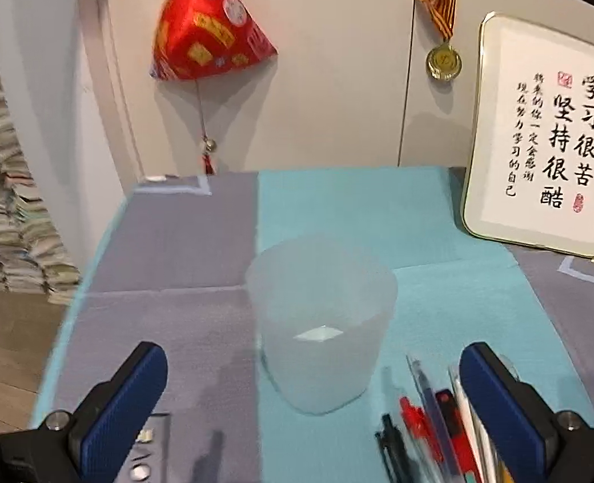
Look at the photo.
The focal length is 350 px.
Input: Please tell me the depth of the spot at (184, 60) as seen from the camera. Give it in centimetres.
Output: ~39.4 cm
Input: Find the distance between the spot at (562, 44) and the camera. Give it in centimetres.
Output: ~24.4 cm
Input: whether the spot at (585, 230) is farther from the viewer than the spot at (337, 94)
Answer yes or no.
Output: No
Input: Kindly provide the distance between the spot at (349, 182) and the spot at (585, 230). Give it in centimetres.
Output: ~28.5 cm
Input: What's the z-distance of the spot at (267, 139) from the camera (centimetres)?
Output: ~62.6 cm
